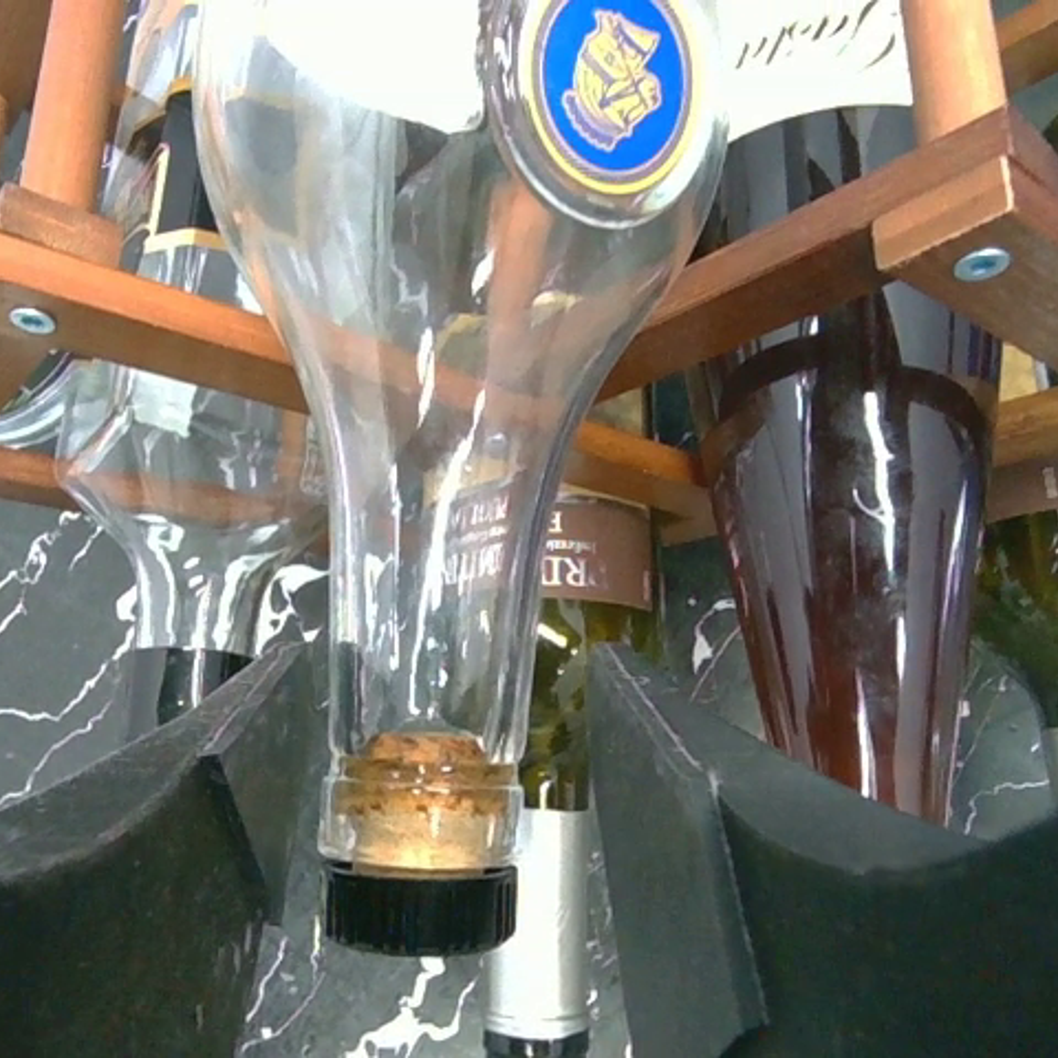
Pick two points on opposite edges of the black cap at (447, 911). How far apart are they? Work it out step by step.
Actual span ≈ 2.6 cm
Opposite edges: (325, 908), (514, 913)
Span in pixels = √((514 − 325)² + (913 − 908)²) = 189 px
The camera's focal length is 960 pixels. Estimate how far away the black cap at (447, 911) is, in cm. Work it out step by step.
Depth = focal length × actual span ÷ span in pixels = 960 × 2.6 ÷ 189 = 13.2 cm
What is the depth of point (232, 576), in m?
0.222
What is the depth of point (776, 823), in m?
0.076
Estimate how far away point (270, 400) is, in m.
0.190
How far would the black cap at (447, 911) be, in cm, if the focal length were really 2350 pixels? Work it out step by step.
Depth = focal length × actual span ÷ span in pixels = 2350 × 2.6 ÷ 189 = 32.3 cm
